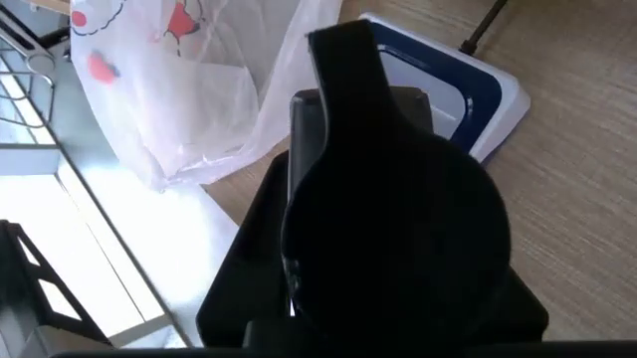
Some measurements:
<question>Is the scanner at <481, 89> at less than 10 centimetres from the camera?</question>
<answer>no</answer>
<question>What's the depth to the point at <142, 58>? Round it.</question>
<answer>Close to 31 centimetres.</answer>
<question>How far back from the lens is the point at <28, 166>? Round it.</question>
<answer>About 237 centimetres from the camera.</answer>
<question>what is the distance from camera to the point at <79, 184> minus the distance to the point at <603, 185>
Round it.</question>
<answer>210 centimetres behind.</answer>
<question>Based on this photo, what's the distance between the point at <28, 166> and the scanner at <481, 89>? Round it.</question>
<answer>~311 centimetres</answer>
<question>Estimate the distance from the camera to the point at <608, 18>. Round it.</question>
<answer>Around 16 centimetres.</answer>
